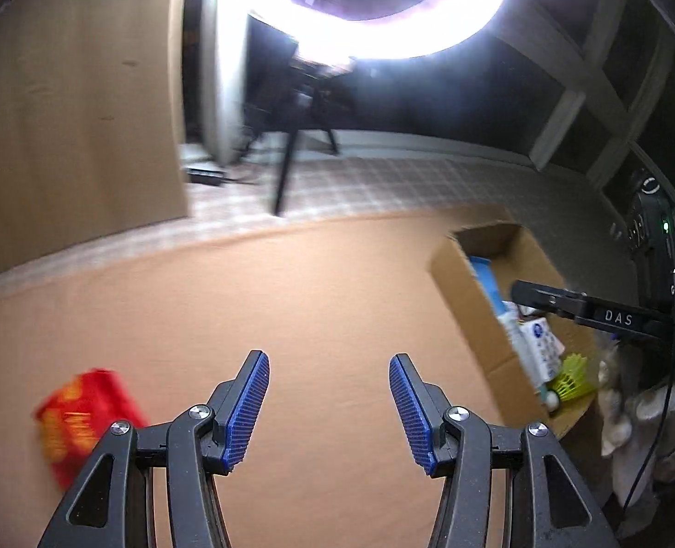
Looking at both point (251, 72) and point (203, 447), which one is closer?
point (203, 447)

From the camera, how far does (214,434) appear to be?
0.215 feet

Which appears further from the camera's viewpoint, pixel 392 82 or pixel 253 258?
pixel 392 82

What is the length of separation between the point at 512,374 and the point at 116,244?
1.621 ft

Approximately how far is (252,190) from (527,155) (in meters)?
0.860

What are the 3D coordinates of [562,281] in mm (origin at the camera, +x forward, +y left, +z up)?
(309, -320, -9)

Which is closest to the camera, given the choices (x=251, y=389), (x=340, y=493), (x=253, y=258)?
(x=251, y=389)

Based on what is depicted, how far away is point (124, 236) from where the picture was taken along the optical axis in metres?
0.301

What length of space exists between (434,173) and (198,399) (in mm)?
538

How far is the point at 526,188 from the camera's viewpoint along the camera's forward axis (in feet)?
1.991

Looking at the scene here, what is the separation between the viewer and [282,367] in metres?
0.253

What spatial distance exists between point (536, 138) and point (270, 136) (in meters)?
0.812

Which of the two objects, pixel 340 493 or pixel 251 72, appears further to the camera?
pixel 251 72

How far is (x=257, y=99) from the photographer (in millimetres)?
369

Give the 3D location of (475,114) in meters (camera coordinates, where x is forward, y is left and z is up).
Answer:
(0.536, -0.329, 0.379)

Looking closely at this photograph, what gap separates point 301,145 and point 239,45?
218 mm

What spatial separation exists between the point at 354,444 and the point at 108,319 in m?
0.289

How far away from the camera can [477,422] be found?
0.069 metres

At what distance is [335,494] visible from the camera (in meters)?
0.191

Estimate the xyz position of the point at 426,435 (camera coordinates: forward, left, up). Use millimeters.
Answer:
(69, -26, -46)

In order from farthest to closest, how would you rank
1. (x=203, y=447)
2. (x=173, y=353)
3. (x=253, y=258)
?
(x=253, y=258)
(x=173, y=353)
(x=203, y=447)

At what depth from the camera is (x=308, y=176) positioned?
16.95 inches

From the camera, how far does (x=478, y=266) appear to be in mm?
371
